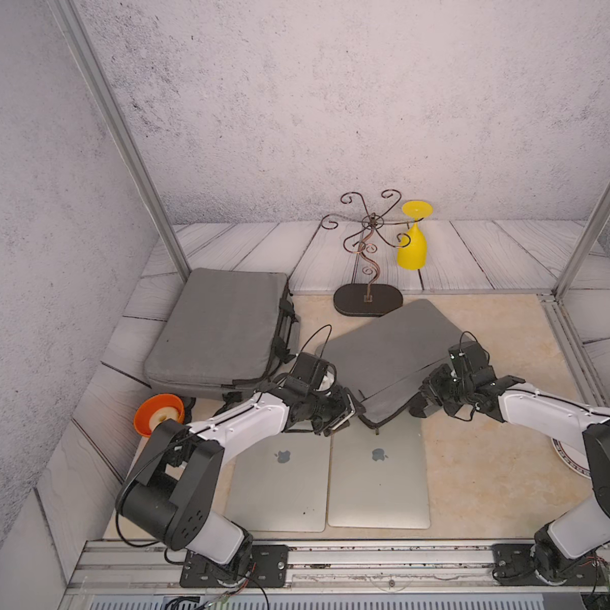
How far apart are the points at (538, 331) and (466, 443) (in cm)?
44.8
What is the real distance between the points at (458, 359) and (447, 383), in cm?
8.8
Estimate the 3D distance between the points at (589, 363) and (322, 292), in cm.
83.5
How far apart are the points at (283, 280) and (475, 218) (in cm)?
58.8
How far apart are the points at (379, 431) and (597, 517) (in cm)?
44.9
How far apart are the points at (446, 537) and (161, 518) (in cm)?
57.6
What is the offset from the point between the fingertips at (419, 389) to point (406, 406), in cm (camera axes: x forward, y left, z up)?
-2.0, 3.2, -3.8
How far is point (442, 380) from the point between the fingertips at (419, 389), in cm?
10.5
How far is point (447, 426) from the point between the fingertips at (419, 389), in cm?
11.6
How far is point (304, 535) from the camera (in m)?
0.784
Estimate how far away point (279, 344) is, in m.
1.027
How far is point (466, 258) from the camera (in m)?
1.186
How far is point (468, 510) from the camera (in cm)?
81.7
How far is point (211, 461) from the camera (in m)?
0.449
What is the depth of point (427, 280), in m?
1.251
